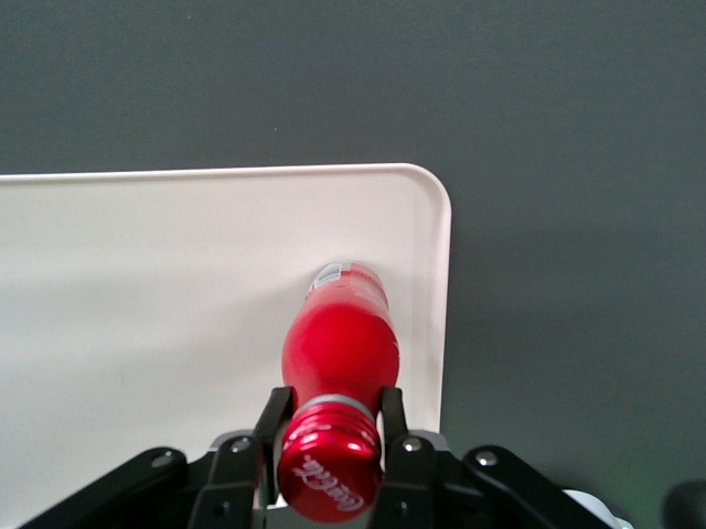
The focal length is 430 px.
> Need the closer of the surface at [76, 39] and the surface at [600, 235] to the camera.
A. the surface at [600, 235]
B. the surface at [76, 39]
B.
> Depth estimate for the surface at [134, 398], please.
A. 49.6 cm
B. 30.9 cm
C. 19.2 cm
B.
> The surface at [247, 276]: how much farther than the surface at [367, 315]?
A. 11.5 cm
B. 5.9 cm
A.
